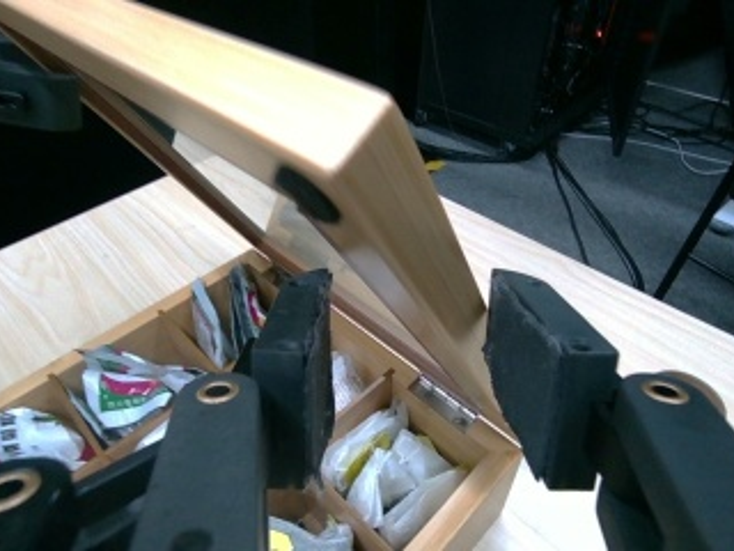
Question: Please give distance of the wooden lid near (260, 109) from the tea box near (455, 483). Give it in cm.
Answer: 23.3 cm

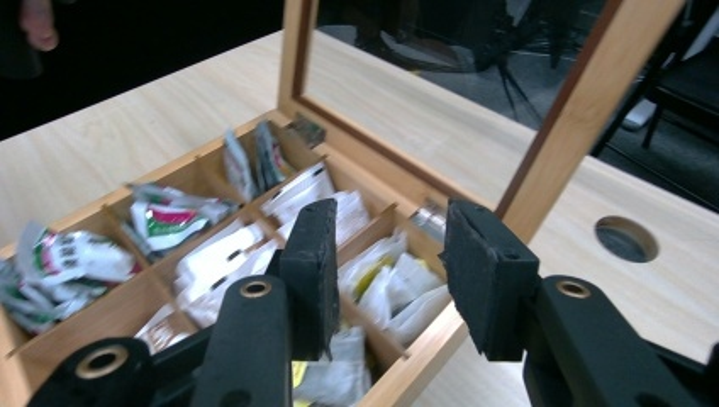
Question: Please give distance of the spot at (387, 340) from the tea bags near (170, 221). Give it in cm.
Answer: 16.6 cm

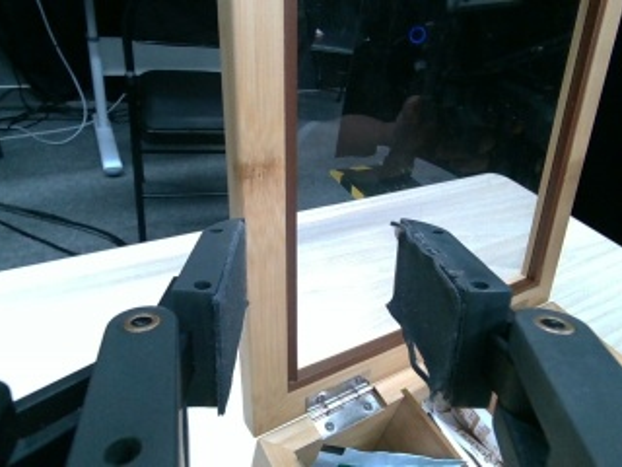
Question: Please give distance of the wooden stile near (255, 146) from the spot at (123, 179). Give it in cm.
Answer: 153.9 cm

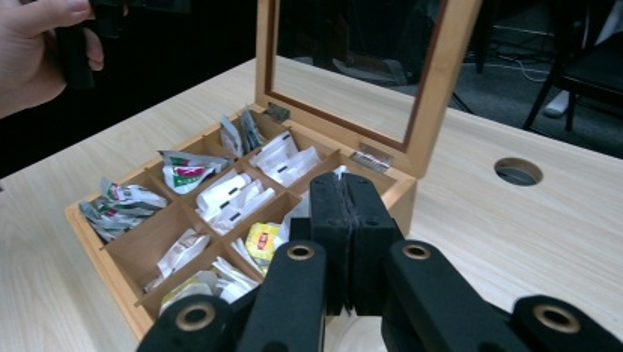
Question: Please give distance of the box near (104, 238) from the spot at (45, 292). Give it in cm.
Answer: 11.4 cm

